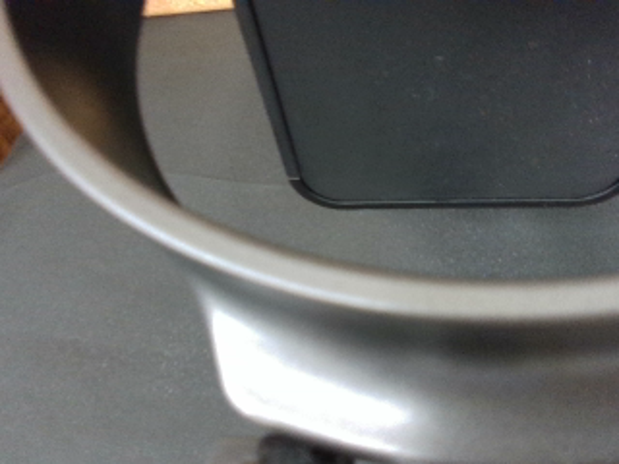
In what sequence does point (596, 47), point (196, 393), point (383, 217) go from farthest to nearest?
point (383, 217)
point (196, 393)
point (596, 47)

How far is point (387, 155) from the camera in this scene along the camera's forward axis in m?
0.20

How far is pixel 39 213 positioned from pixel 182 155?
10.1 cm

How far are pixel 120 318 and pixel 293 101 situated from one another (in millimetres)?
195

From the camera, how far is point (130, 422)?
0.29 m

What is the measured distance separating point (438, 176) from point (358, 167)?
28mm

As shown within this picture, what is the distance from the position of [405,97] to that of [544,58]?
4.1 centimetres

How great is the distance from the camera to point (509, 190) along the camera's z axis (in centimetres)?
21.0

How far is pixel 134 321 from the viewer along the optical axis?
329 mm

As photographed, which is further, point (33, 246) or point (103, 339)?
point (33, 246)

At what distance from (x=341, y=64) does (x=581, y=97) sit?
72 millimetres

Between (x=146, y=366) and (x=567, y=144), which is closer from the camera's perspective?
(x=567, y=144)

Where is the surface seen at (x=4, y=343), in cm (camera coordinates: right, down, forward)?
(-17.4, 6.2, 33.0)

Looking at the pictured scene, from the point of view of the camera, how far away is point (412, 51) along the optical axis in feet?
0.56

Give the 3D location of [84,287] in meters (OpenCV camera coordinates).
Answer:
(-0.137, 0.033, 0.347)

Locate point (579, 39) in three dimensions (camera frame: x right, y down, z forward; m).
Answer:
(0.070, -0.052, 0.162)

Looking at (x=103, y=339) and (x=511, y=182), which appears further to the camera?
(x=103, y=339)

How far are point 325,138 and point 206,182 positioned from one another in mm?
207

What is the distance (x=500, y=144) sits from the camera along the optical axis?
19.4 cm

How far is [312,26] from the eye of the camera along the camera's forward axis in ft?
0.55

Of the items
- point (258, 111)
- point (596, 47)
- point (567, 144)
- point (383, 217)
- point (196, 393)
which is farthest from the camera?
point (258, 111)

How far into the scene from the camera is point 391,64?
17.6 centimetres

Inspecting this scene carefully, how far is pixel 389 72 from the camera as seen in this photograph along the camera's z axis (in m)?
0.18
